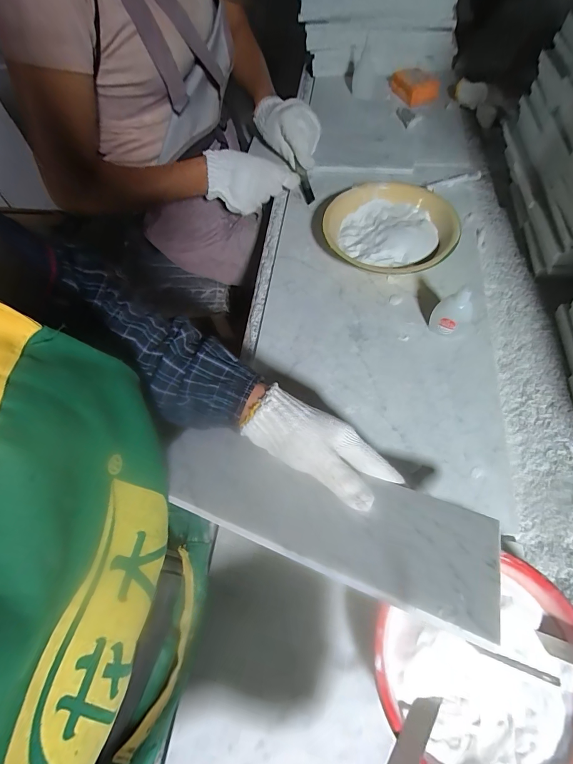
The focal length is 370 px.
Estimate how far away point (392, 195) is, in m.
0.523
